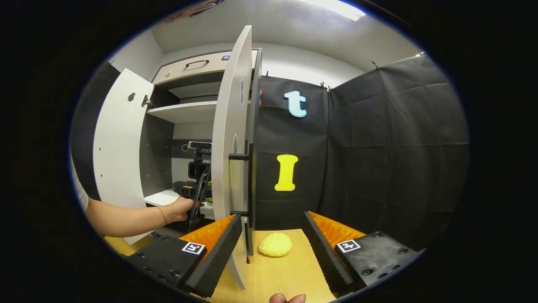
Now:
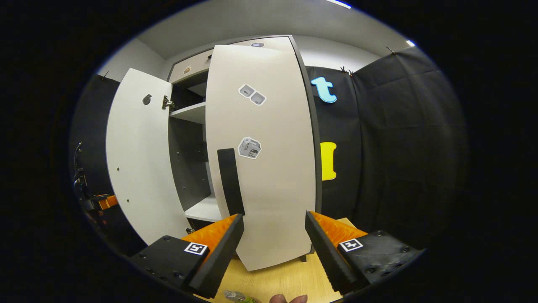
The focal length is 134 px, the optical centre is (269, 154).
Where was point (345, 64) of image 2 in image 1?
[326, 79]
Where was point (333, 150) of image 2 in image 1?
[294, 163]
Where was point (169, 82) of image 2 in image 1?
[152, 83]
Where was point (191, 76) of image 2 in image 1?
[170, 80]
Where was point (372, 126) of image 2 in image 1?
[338, 142]
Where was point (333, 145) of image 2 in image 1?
[295, 159]
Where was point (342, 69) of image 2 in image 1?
[321, 84]
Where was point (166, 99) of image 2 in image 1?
[146, 98]
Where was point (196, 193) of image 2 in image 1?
[159, 184]
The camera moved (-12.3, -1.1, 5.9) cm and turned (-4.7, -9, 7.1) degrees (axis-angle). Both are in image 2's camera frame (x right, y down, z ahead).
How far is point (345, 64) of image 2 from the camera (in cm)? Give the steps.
Match in image 1: (326, 79)
Lens distortion: too large to triangulate
Depth ≈ 97.2 cm
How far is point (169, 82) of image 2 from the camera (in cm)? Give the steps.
Match in image 1: (152, 83)
Lens distortion: too large to triangulate
Depth ≈ 33.9 cm
